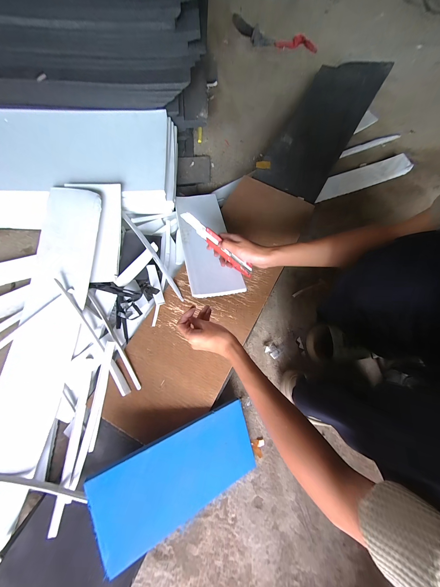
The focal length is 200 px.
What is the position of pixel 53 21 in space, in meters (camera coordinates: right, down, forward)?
(-0.351, -0.576, 0.416)

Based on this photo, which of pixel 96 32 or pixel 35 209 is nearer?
pixel 96 32

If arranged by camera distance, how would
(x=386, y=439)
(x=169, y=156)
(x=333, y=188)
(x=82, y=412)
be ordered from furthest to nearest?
(x=333, y=188) > (x=169, y=156) > (x=82, y=412) > (x=386, y=439)

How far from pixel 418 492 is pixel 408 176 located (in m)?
0.909

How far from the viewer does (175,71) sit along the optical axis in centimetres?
49.8

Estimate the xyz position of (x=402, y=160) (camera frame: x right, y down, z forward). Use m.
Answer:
(0.663, -0.483, 0.712)

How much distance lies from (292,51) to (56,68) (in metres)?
1.075

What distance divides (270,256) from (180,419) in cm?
36.9

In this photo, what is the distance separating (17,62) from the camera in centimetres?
46.7

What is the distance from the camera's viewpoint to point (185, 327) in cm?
36.1

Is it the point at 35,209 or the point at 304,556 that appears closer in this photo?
the point at 304,556

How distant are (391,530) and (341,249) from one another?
0.326 m

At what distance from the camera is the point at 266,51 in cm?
92.6

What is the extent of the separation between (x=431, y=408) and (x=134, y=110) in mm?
989

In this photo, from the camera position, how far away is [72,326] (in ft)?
1.386

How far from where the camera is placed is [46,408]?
418mm

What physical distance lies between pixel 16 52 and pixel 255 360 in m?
0.919

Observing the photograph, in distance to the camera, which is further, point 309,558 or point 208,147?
point 208,147

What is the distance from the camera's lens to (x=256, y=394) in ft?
0.926

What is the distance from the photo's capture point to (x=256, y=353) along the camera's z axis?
51.2cm

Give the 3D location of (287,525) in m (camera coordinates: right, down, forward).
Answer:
(0.138, 0.474, 0.402)

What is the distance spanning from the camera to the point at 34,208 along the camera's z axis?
0.564 metres

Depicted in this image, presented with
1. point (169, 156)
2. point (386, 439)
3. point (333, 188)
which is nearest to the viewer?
point (386, 439)
